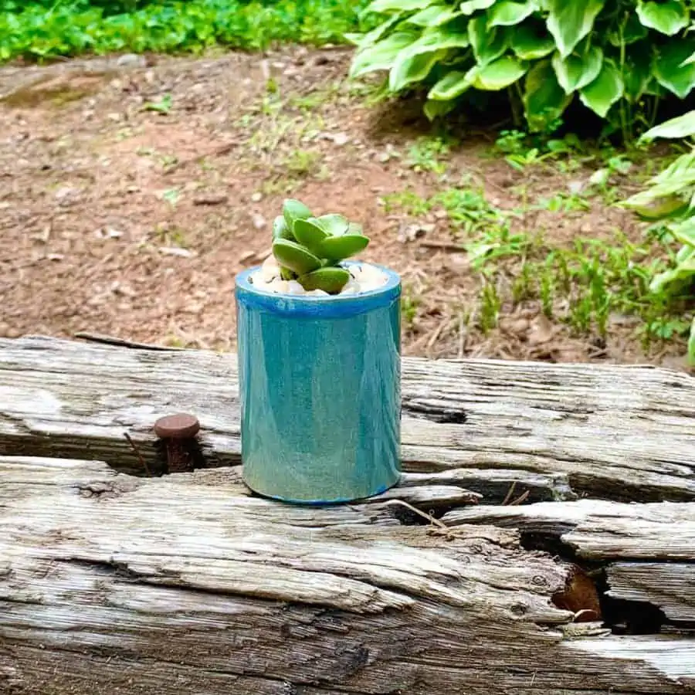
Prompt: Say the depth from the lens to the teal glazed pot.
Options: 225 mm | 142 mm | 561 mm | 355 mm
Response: 561 mm

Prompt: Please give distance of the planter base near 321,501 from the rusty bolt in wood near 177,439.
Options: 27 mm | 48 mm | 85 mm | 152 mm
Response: 85 mm

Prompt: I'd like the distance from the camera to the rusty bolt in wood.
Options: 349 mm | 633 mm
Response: 633 mm

